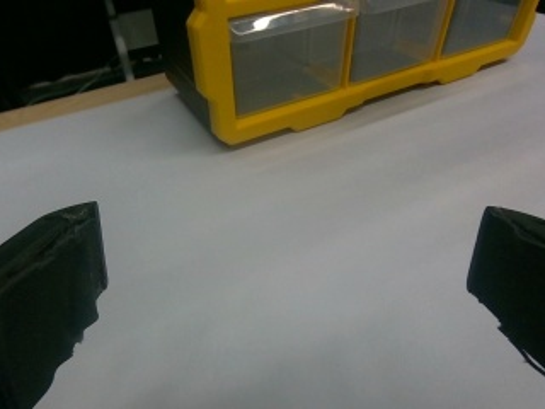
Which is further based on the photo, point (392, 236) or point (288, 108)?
point (288, 108)

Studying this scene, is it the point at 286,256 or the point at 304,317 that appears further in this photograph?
the point at 286,256

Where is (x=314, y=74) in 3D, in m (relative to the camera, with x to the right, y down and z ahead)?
(0.036, -0.115, 0.328)

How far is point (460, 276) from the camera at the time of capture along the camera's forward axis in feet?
0.73

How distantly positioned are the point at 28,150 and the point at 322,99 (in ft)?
0.92

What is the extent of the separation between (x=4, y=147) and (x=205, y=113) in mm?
198

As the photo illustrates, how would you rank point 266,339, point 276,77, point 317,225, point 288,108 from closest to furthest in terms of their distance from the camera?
point 266,339
point 317,225
point 276,77
point 288,108

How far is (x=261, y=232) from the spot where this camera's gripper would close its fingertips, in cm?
14.0

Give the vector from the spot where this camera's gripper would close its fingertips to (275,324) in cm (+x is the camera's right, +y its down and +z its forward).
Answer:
(-0.3, 5.9, 8.8)

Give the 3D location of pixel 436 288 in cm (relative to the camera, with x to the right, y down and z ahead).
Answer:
(9.4, 4.9, 21.8)

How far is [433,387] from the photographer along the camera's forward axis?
0.579 ft

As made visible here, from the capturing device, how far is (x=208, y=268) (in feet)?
0.75

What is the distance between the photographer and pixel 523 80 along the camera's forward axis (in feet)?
1.37

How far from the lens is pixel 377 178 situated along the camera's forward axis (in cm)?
29.4

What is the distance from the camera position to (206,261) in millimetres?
234

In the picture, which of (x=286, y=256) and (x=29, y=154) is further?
(x=29, y=154)

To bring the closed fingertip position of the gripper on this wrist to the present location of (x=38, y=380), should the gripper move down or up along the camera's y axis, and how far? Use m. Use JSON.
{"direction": "down", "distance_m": 0.025}

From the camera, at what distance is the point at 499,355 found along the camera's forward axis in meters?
0.19

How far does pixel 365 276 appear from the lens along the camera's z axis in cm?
22.4

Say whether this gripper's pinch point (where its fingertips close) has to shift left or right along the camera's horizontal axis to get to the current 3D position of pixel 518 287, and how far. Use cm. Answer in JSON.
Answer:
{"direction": "right", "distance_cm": 4.6}

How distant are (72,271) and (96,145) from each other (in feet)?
0.98

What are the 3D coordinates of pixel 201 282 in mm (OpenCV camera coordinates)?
(-43, 47, 222)

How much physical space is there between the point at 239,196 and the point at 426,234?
0.13m

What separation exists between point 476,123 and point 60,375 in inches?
14.96

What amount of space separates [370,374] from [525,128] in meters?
0.29

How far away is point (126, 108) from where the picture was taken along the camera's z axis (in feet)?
1.27

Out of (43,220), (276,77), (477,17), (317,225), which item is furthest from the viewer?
(477,17)
